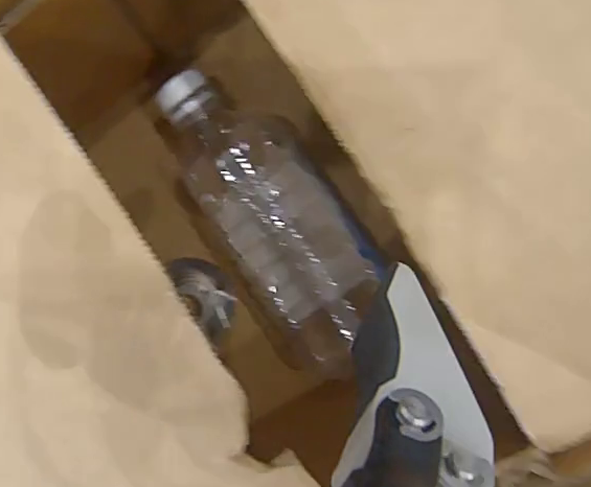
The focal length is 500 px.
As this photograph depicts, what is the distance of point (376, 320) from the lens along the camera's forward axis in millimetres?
121

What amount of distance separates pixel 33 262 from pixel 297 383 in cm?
20.3

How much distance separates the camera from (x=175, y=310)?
161 mm

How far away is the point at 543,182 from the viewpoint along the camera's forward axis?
16.9 cm

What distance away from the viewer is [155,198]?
30.1 centimetres

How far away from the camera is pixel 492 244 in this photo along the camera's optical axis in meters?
0.171

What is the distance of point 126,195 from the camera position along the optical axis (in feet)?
0.982

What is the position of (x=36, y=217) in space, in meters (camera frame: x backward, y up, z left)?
(-0.152, 0.009, 0.084)

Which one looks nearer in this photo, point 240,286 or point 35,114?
point 35,114

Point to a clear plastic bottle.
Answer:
[262, 219]

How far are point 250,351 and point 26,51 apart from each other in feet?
0.712

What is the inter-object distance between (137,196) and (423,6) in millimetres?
196

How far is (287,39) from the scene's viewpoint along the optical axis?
0.159 metres

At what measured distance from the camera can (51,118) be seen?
0.485 feet

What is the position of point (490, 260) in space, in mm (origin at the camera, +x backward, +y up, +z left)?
(-172, -5, -56)

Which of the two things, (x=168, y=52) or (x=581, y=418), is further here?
(x=168, y=52)

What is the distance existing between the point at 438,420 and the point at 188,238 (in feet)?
0.760

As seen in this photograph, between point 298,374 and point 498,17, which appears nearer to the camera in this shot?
point 498,17
